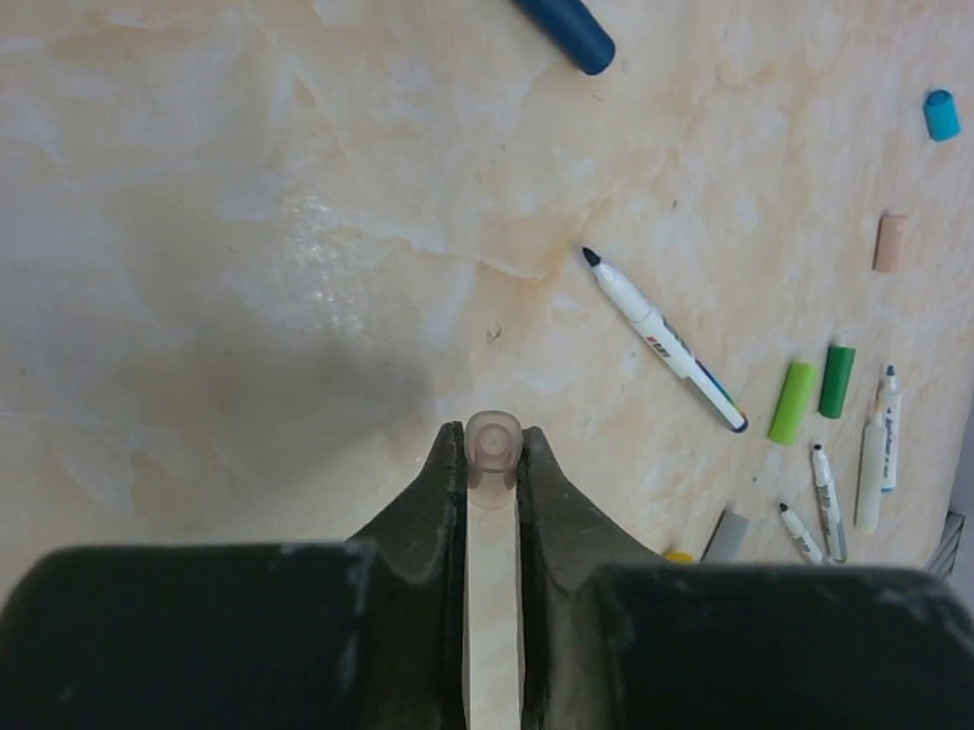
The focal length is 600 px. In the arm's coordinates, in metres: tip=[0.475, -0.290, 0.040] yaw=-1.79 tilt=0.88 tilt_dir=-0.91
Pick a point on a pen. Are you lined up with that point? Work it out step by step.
Pen: at (620, 289)
Going straight down, the gripper lands at: (449, 419)
Offset right in the image ≈ 0.061 m
Offset up in the image ≈ 0.032 m
Image right, in the arm's axes = (cos(yaw), sin(yaw)) = (cos(-1.79), sin(-1.79)) = (-0.217, -0.976)
Image up, in the arm's axes = (-sin(yaw), cos(yaw)) = (0.976, -0.217)
Move = offset right · image right + offset up · image up = 0.061 · (-0.217, -0.976) + 0.032 · (0.976, -0.217) = (0.018, -0.066) m
Goal = tip + move = (0.475, -0.290) + (0.018, -0.066) = (0.493, -0.356) m
Distance to move = √(0.018² + (-0.066)²) = 0.068 m
Lined up (within 0.02 m)? 0.068 ≥ 0.02, so no
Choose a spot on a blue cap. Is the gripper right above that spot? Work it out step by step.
Blue cap: at (938, 107)
Going straight down, the gripper lands at: (449, 419)
Offset right in the image ≈ 0.313 m
Offset up in the image ≈ 0.112 m
Image right, in the arm's axes = (cos(yaw), sin(yaw)) = (cos(-1.79), sin(-1.79)) = (-0.217, -0.976)
Image up, in the arm's axes = (-sin(yaw), cos(yaw)) = (0.976, -0.217)
Move = offset right · image right + offset up · image up = 0.313 · (-0.217, -0.976) + 0.112 · (0.976, -0.217) = (0.041, -0.330) m
Goal = tip + move = (0.475, -0.290) + (0.041, -0.330) = (0.516, -0.620) m
Distance to move = √(0.041² + (-0.330)²) = 0.333 m
Lined up (within 0.02 m)? 0.333 ≥ 0.02, so no
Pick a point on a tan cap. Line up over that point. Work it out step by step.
Tan cap: at (891, 242)
Going straight down, the gripper lands at: (449, 419)
Offset right in the image ≈ 0.288 m
Offset up in the image ≈ 0.041 m
Image right, in the arm's axes = (cos(yaw), sin(yaw)) = (cos(-1.79), sin(-1.79)) = (-0.217, -0.976)
Image up, in the arm's axes = (-sin(yaw), cos(yaw)) = (0.976, -0.217)
Move = offset right · image right + offset up · image up = 0.288 · (-0.217, -0.976) + 0.041 · (0.976, -0.217) = (-0.022, -0.290) m
Goal = tip + move = (0.475, -0.290) + (-0.022, -0.290) = (0.453, -0.580) m
Distance to move = √((-0.022)² + (-0.290)²) = 0.291 m
Lined up before moving (within 0.02 m)? 0.291 ≥ 0.02, so no
